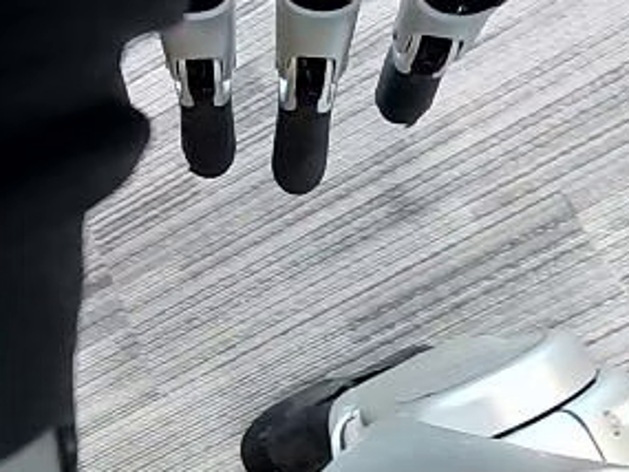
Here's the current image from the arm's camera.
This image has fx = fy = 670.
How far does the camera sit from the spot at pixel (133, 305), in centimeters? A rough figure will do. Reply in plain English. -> The camera is separated from the spot at pixel (133, 305) by 59 centimeters.
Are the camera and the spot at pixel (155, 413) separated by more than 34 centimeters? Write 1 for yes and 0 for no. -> 1
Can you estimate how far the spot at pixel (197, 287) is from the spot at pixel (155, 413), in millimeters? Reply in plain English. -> The distance from the spot at pixel (155, 413) to the spot at pixel (197, 287) is 113 millimeters.
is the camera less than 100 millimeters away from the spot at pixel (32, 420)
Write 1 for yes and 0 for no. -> 1
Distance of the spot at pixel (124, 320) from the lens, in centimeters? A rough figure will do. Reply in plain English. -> Seen from the camera, the spot at pixel (124, 320) lies at a depth of 59 centimeters.
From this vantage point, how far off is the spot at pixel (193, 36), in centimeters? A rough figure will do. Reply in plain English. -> Relative to the camera, the spot at pixel (193, 36) sits at a depth of 13 centimeters.
